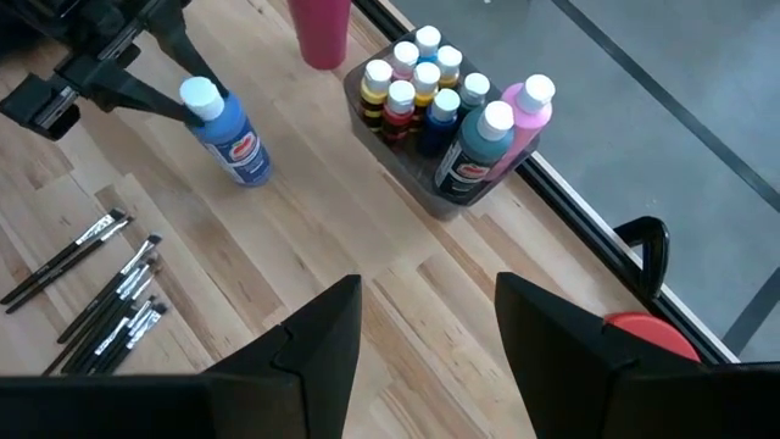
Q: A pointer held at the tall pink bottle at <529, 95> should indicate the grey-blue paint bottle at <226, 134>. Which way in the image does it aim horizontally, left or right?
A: left
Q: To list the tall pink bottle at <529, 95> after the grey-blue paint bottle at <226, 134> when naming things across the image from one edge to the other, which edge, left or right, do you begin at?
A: left
